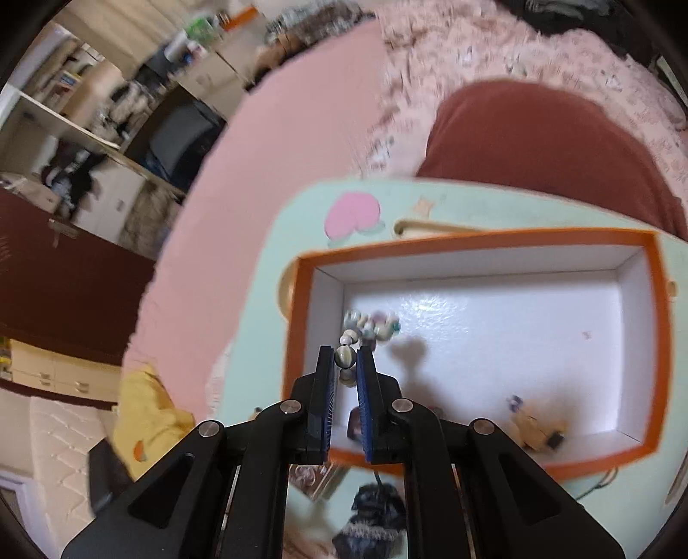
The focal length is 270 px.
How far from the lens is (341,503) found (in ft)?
0.565

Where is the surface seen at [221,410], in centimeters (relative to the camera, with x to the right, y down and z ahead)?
(-14.2, 14.3, 26.4)

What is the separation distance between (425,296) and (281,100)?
0.879 metres

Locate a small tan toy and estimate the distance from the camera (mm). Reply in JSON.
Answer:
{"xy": [535, 428], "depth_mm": 121}

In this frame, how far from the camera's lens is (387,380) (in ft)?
0.320

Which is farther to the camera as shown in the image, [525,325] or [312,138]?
[312,138]

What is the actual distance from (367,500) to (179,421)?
1.698 feet

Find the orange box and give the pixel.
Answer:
(653,344)

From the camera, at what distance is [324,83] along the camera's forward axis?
0.645 metres

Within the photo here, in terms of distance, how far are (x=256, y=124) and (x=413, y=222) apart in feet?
2.630

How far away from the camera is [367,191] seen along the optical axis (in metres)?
0.243

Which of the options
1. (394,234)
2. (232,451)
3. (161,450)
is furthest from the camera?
(161,450)

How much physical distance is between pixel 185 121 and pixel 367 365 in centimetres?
179.6

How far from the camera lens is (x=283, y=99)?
71.9cm

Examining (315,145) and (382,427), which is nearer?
(382,427)

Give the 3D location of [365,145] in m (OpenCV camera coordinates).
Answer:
(0.039, -0.235, 0.391)

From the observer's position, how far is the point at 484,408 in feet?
0.479

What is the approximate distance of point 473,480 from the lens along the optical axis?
5.2 centimetres

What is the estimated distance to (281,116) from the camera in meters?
0.679
